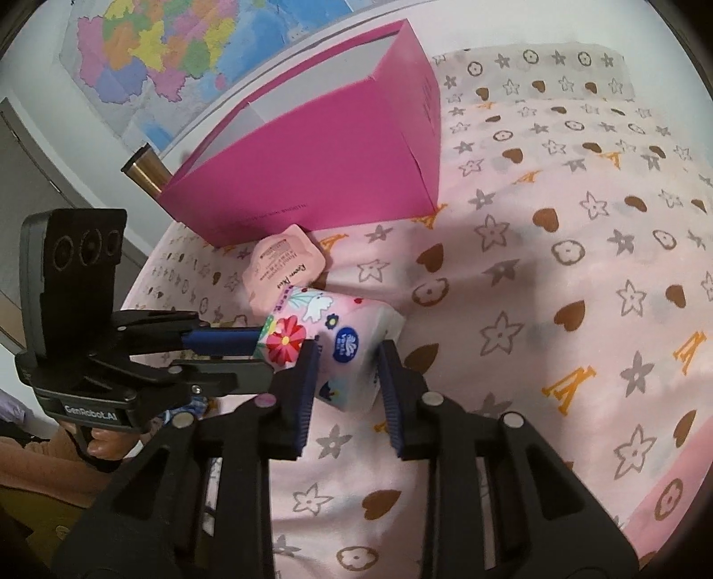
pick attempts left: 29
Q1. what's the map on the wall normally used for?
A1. It's used to look up where places are.

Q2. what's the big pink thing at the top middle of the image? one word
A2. Box

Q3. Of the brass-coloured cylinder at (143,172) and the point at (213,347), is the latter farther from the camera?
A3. no

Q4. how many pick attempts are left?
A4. 29 attempts

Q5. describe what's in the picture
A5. Black grippers are around a small floral packet on a cloth patterned with hearts and stars, with an open pink box behind and a colourful map on the wall.

